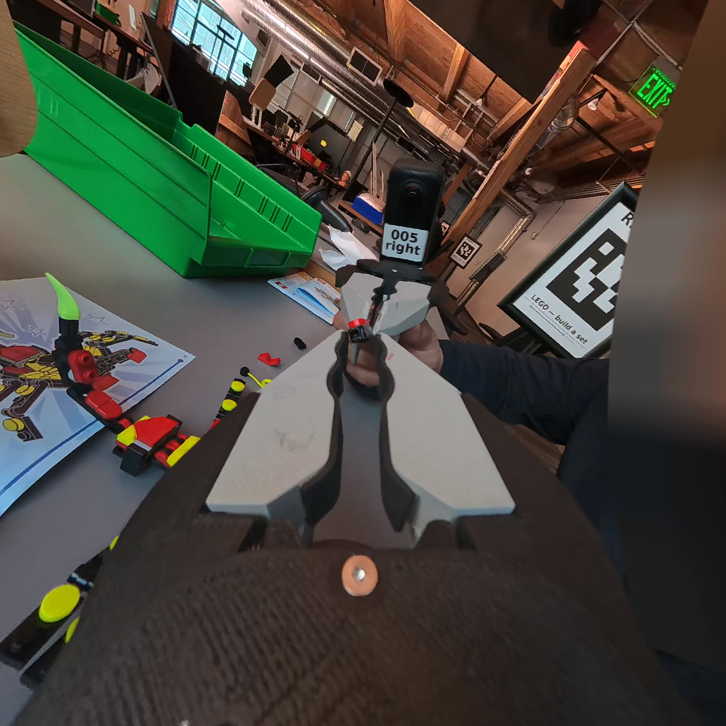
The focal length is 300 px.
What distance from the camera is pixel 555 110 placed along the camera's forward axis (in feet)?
9.716

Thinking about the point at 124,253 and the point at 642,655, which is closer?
the point at 642,655

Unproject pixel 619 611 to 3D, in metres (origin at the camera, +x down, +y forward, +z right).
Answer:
(0.040, 0.049, 0.042)

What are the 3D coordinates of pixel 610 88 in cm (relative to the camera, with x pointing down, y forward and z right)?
(-270.6, 300.4, 244.5)

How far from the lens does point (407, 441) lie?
0.079 m

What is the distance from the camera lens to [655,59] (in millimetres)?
2672

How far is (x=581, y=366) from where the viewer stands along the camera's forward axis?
396 mm

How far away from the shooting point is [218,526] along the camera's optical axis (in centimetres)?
6.0

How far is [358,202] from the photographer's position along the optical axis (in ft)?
8.551

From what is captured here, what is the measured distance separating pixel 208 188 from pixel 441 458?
288 mm

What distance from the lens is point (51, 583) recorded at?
0.343 ft

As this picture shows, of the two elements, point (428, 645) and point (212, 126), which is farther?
point (212, 126)

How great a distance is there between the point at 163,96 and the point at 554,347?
10.661 ft

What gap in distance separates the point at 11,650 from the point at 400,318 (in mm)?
179

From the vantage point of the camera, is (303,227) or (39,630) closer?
(39,630)

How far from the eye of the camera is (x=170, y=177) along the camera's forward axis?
0.866 ft

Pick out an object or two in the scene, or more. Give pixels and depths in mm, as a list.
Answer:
- grey table (98,243): 269 mm
- green bin (137,169): 273 mm
- open instruction booklet (23,463): 119 mm
- lime stinger (67,302): 122 mm

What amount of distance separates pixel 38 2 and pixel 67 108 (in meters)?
1.824
